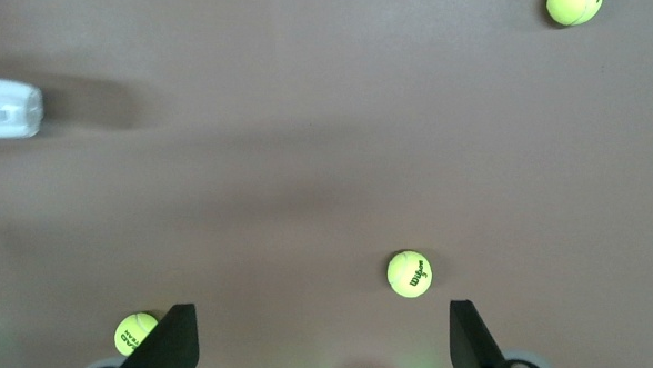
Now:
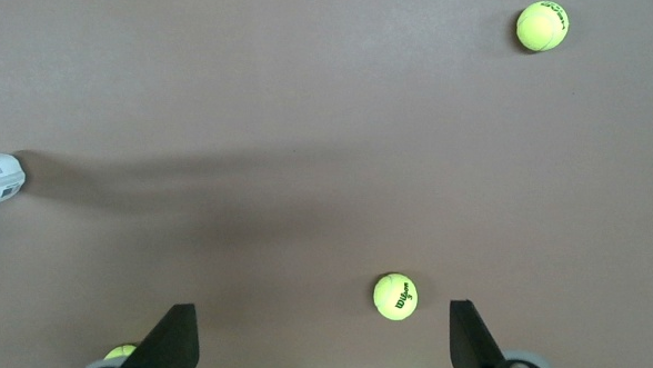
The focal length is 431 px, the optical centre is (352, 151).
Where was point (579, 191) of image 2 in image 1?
[602, 173]
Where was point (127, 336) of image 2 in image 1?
[141, 303]
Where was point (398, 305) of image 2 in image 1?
[412, 282]
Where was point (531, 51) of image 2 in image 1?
[561, 26]
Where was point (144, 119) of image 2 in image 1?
[159, 88]
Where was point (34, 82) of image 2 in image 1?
[48, 48]
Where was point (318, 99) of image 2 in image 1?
[336, 71]
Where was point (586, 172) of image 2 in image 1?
[611, 154]
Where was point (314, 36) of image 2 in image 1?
[334, 4]
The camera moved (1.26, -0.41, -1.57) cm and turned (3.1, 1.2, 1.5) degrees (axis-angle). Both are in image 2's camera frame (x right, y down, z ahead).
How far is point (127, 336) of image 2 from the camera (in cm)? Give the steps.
Same point in image 1: (141, 303)
Lens distortion: small
Without the rotation = (141, 303) rotated by (-3.1, -1.2, -1.5) degrees = (130, 337)
Shift in x = 130 - 127 = 3 px, too small to triangulate
Depth: about 73.1 cm
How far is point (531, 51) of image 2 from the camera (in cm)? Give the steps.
Same point in image 1: (561, 26)
Lens distortion: small
Without the rotation = (561, 26) rotated by (-3.1, -1.2, -1.5) degrees = (544, 47)
Shift in x = 544 - 531 = 13 px
Pixels from centre = 544 - 352 = 192 px
Depth = (focal length * move right - pixels from centre * move ahead) / shift = (431 * 1.26 - 192 * (-1.57)) / 13 = (543.06 - (-301.44)) / 13 = 844.5 / 13 = 65.0 cm
